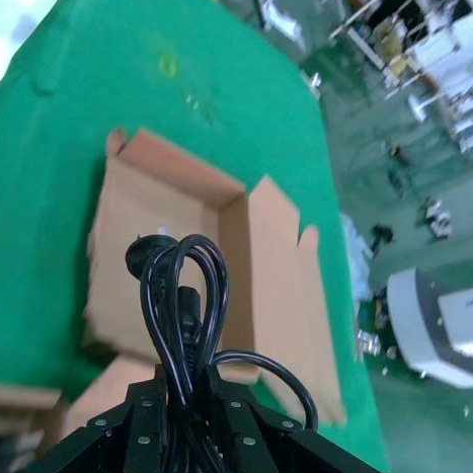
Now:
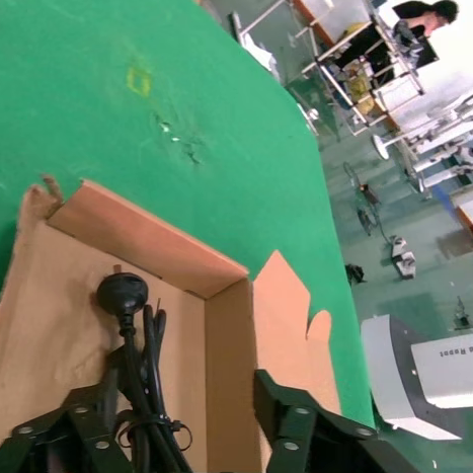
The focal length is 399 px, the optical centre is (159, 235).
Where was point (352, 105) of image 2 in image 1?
[383, 68]
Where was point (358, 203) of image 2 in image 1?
[389, 166]
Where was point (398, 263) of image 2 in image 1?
[432, 224]
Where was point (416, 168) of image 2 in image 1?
[457, 128]
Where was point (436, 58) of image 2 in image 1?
[472, 10]
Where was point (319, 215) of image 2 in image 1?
[316, 161]
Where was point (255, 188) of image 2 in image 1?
[259, 140]
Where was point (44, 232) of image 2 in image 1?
[116, 162]
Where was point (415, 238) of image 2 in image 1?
[457, 202]
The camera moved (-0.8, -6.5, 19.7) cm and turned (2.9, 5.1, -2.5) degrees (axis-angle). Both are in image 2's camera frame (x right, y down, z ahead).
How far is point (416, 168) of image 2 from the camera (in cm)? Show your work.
Match in image 1: (457, 128)
Lens distortion: too large to triangulate
Depth by eye ≈ 510.3 cm
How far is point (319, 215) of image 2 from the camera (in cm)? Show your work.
Match in image 1: (316, 161)
Lens distortion: small
Without the rotation = (316, 161) rotated by (-2.9, -5.1, 2.5) degrees = (278, 190)
Shift in x = 278 - 319 = -41 px
Pixels from centre = 278 - 159 = 119 px
Depth = (focal length * move right - pixels from centre * move ahead) / shift = (399 * (-0.8) - 119 * 19.7) / (-41) = (-319.2 - 2344.3) / (-41) = -2663.5 / (-41) = 65.0 cm
